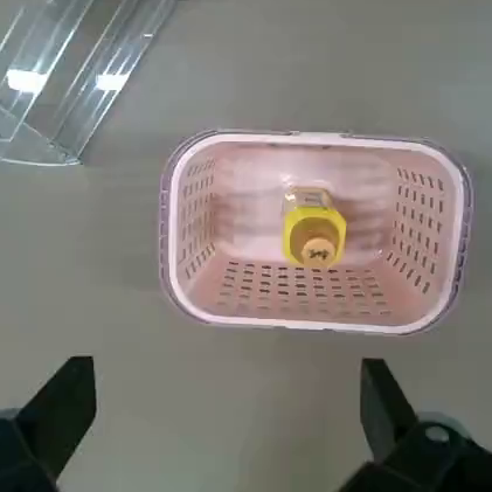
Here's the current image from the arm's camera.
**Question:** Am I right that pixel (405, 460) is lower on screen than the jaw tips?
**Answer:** yes

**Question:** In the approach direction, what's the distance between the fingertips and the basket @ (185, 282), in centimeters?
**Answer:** 31.2

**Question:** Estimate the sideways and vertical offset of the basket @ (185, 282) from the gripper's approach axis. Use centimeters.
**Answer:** 6.9 to the left, 5.6 down

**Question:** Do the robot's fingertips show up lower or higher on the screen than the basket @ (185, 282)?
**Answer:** lower

